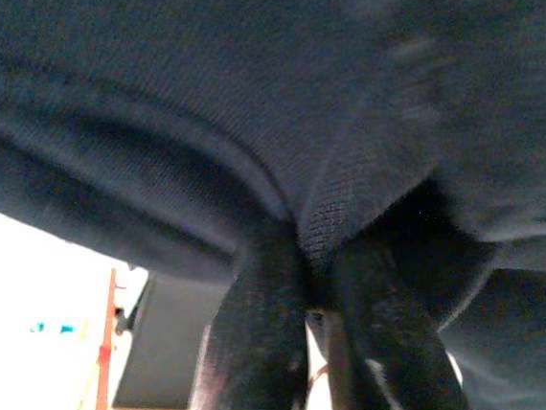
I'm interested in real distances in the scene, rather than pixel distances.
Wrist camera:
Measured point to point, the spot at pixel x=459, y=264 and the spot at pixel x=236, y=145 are 5.4 centimetres apart.
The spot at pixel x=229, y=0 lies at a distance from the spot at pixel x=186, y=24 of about 0.9 centimetres.
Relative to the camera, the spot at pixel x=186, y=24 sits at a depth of 7.1 centimetres.
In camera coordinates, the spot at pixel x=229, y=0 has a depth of 6.9 centimetres.
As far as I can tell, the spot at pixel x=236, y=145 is 8.4 centimetres from the camera.
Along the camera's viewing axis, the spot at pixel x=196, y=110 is 8.1 centimetres out.
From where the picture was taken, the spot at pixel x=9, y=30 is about 7.6 centimetres away.
